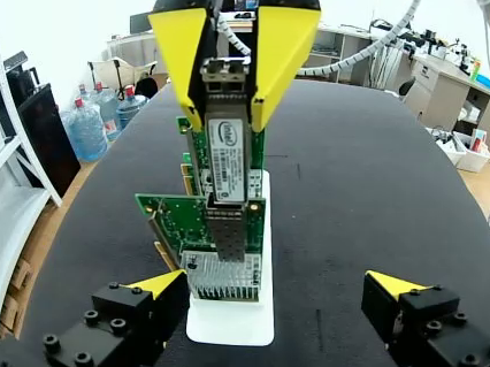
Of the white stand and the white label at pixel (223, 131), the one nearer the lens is the white label.
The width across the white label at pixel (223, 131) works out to 1.3cm.
